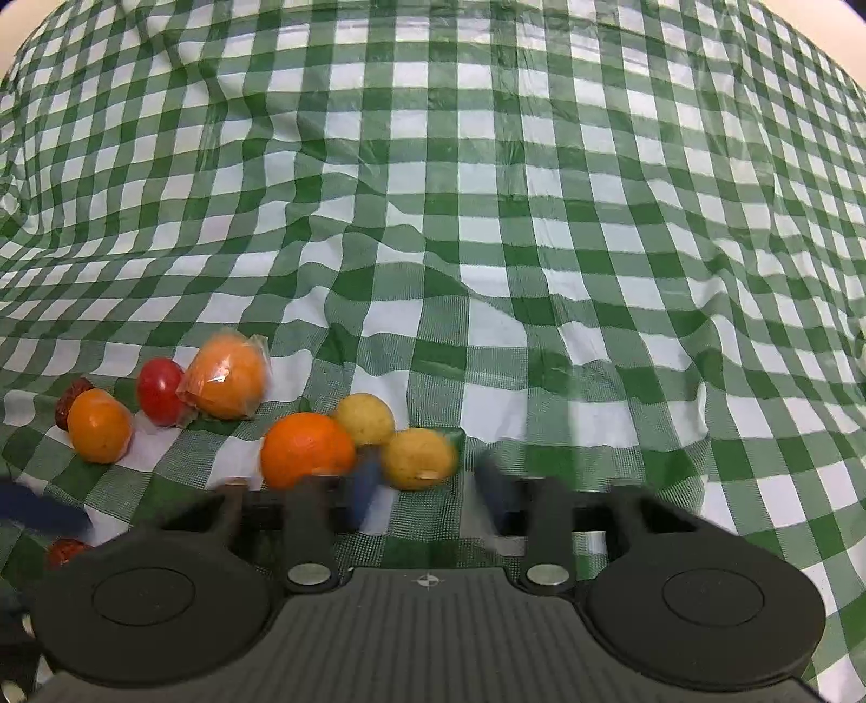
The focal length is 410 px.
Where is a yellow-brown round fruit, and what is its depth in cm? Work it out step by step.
Location: (419, 457)
Opposite edges: (419, 428), (419, 489)
Span in the image = 489 - 428 = 61 px
Real span ≈ 2.3 cm
Depth = focal length * real span / span in the image = 410 * 2.3 / 61 = 15.5 cm
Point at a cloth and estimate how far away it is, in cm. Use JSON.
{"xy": [578, 233], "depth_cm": 30.1}
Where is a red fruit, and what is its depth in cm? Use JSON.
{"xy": [161, 377], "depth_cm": 15.9}
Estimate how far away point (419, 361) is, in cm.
20.6
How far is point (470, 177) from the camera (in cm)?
32.7
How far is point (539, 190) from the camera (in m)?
0.321
